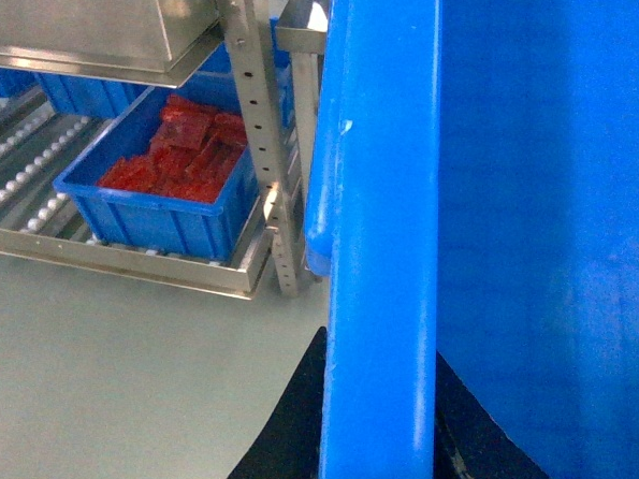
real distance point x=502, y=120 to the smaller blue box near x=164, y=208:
75.0 cm
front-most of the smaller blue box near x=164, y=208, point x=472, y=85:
point x=472, y=85
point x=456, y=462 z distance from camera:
6.6 cm
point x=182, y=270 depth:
97.3 cm
